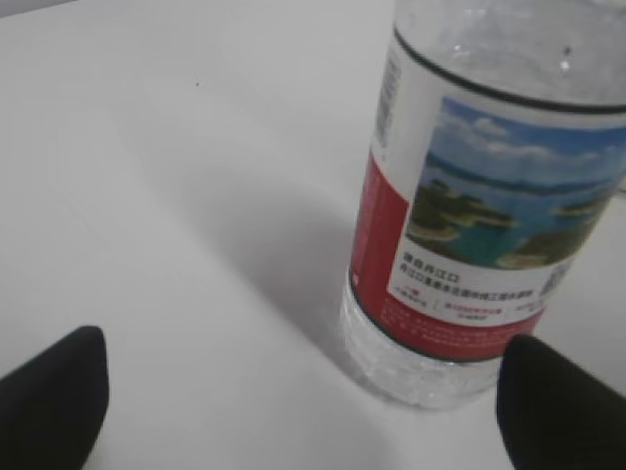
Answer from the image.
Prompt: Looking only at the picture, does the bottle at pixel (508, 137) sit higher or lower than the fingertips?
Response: Higher

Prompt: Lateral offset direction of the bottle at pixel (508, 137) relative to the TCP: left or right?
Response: Right

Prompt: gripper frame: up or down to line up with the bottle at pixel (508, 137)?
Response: Up

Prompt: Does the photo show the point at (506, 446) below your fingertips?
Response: Yes

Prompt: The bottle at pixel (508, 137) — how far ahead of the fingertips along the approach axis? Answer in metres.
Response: About 0.009 metres

